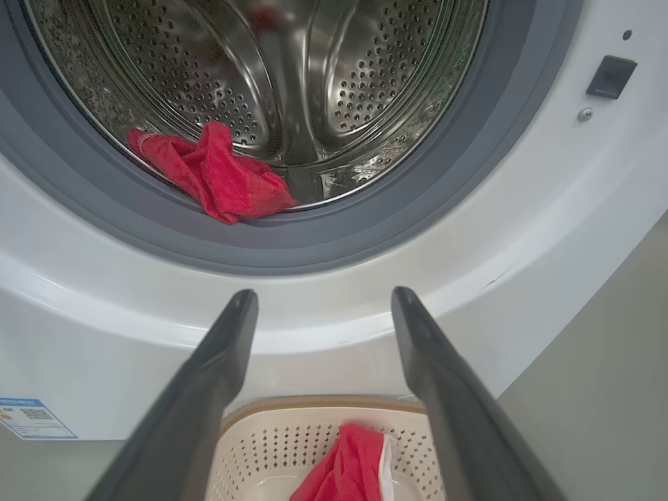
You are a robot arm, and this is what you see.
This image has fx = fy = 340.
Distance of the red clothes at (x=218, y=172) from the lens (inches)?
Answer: 10.3 inches
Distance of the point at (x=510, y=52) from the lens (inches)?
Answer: 7.1 inches
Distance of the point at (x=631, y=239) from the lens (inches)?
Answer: 10.0 inches
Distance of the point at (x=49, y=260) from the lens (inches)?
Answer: 9.0 inches
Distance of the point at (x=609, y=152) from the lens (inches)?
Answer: 8.4 inches
